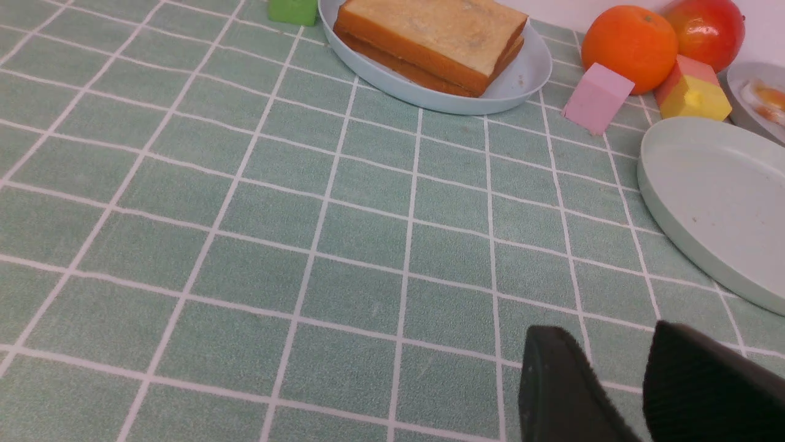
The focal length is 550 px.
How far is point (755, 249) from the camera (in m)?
0.366
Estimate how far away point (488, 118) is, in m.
0.416
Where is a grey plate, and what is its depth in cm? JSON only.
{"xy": [709, 166], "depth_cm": 42.7}
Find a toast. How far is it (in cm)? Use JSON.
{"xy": [451, 35], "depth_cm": 40.6}
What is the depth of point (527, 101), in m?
0.449
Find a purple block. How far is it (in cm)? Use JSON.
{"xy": [603, 89], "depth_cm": 41.0}
